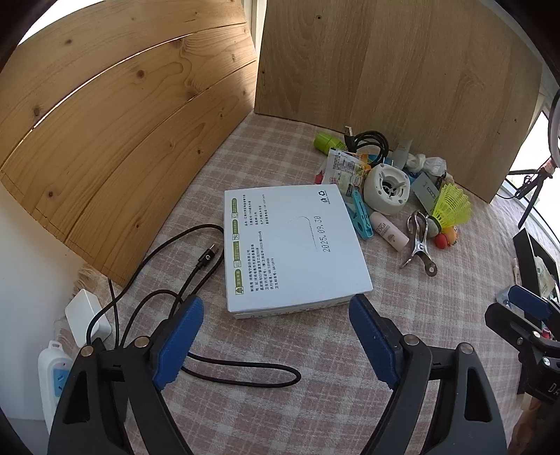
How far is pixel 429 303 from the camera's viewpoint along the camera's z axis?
0.166 meters

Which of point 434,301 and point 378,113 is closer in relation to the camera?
point 434,301

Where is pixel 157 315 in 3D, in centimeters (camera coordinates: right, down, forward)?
(-9.9, 6.6, 15.1)

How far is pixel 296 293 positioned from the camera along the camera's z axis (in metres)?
0.136

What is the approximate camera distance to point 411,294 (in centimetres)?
17.1

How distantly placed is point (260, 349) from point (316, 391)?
54mm

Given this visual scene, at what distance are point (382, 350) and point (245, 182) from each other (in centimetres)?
21.0

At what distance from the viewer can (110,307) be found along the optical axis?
138mm

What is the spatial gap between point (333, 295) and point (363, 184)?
0.472ft

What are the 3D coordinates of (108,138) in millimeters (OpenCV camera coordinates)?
(-140, -83, 124)

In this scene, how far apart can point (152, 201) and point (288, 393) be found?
0.211m

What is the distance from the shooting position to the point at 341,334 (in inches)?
6.00

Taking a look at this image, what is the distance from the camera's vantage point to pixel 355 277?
143 mm

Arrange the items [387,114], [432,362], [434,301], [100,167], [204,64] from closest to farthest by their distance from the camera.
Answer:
[432,362] → [100,167] → [434,301] → [204,64] → [387,114]

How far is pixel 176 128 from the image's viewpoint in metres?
0.197

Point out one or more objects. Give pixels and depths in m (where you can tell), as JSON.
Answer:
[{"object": "flat white box", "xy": [294, 245], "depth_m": 0.154}, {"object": "black cable", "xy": [205, 258]}]

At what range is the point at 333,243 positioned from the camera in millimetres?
156

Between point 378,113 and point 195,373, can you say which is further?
point 378,113
